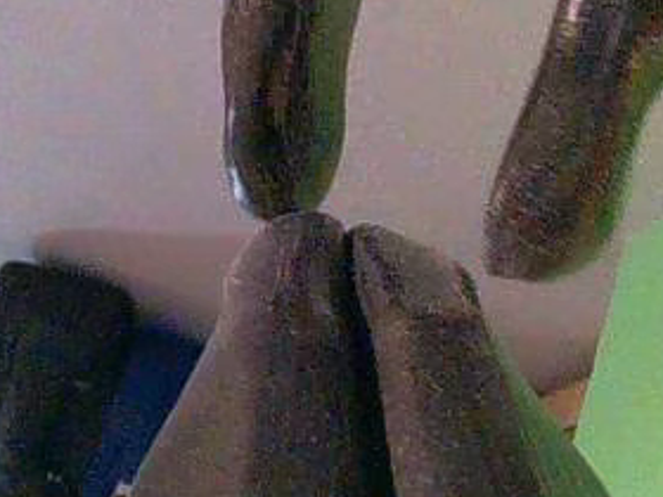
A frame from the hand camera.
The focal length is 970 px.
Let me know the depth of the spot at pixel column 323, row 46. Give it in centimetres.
11 centimeters
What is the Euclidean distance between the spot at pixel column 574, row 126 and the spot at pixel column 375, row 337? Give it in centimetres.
5 centimeters
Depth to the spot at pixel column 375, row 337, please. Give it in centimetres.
8 centimeters
